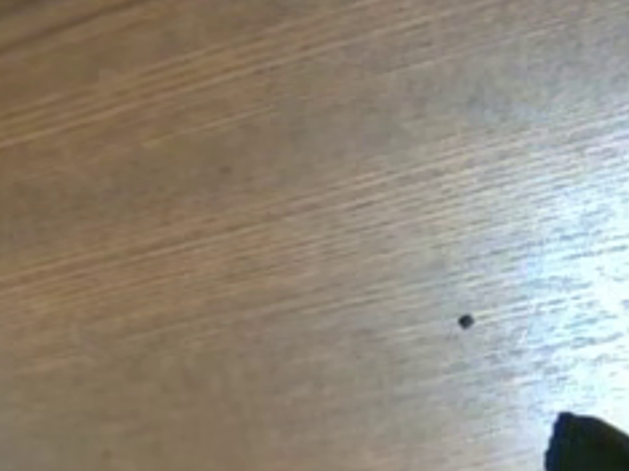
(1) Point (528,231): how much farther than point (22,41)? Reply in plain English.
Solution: It's 1.9 inches farther away.
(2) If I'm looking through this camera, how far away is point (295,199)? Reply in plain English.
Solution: I'd say 10.6 inches.
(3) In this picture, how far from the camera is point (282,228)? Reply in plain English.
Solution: Its depth is about 10.7 inches.
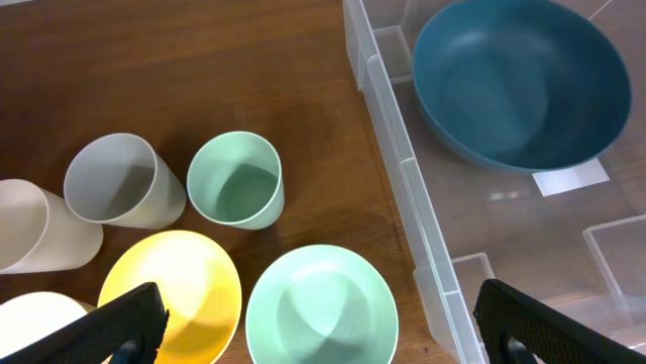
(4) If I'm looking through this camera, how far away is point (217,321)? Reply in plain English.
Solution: I'd say 11.8 inches.
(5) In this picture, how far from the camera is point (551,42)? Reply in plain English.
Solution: Its depth is about 13.6 inches.
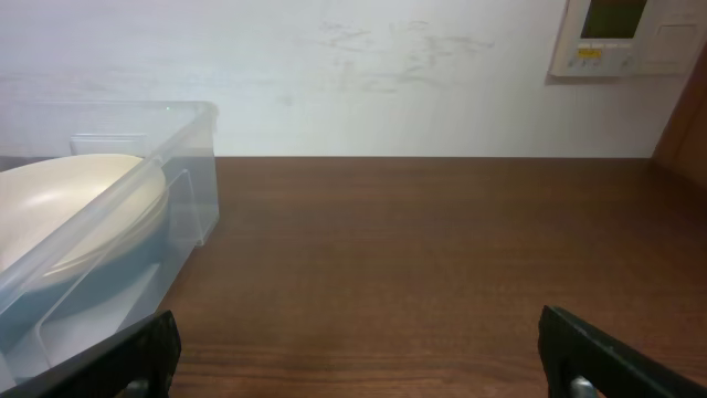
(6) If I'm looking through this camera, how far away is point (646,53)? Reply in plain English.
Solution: I'd say 21.4 inches.
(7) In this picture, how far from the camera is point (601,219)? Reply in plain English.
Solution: Its depth is about 18.1 inches.
